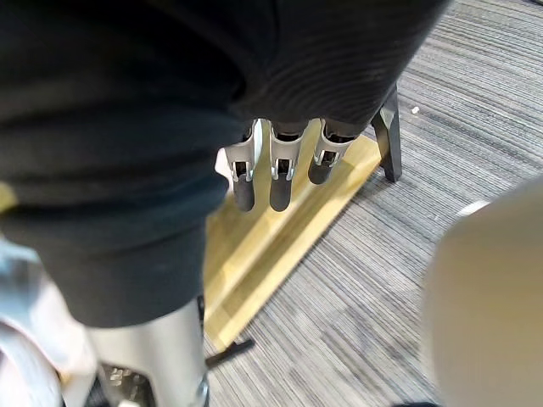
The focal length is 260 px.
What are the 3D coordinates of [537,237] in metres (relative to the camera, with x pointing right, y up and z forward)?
(0.139, -0.012, 0.128)

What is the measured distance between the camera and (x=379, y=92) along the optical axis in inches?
2.79

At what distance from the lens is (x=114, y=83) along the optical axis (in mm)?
38

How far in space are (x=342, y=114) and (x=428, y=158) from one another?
48.5cm

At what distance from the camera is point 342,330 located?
1.649ft

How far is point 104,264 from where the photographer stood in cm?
4.8

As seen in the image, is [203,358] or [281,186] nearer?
[203,358]

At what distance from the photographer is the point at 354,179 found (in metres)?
0.453

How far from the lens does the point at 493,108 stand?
43.0cm

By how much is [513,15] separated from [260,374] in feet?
2.791

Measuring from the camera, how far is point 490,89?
0.435m

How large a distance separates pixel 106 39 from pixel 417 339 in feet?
1.803

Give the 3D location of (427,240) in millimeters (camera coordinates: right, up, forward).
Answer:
(288, -47, 454)

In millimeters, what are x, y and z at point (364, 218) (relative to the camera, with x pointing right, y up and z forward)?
(200, -8, 513)

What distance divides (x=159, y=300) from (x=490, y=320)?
169 millimetres

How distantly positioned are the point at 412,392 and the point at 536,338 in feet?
1.358

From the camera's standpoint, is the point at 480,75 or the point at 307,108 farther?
the point at 480,75

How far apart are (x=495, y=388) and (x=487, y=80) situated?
523 millimetres

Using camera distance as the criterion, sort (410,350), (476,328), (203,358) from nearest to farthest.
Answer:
(203,358), (476,328), (410,350)

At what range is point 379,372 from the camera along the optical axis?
1.507ft

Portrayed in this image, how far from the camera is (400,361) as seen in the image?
447 millimetres

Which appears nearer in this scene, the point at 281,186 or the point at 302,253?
the point at 281,186

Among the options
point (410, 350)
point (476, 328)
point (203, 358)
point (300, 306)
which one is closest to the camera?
point (203, 358)
